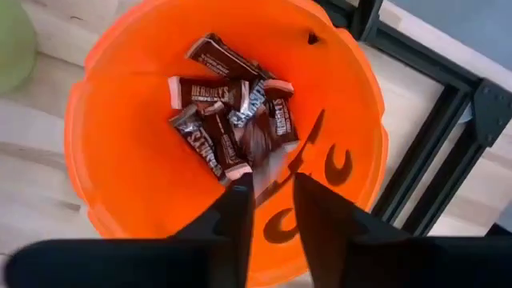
In this image, is the orange bucket at 146,185 less than 5.9 centimetres from the tips of the fingers? (Y/N)
Answer:
N
How big is the sideways gap from the hand to the dark bar at 466,152, and which way, in cm?
Answer:
right by 23.8 centimetres
Report the distance the dark bar at 466,152 lies ahead of the fingertips along the gripper's heading. Give it in cm.
Answer:
roughly 18.5 centimetres
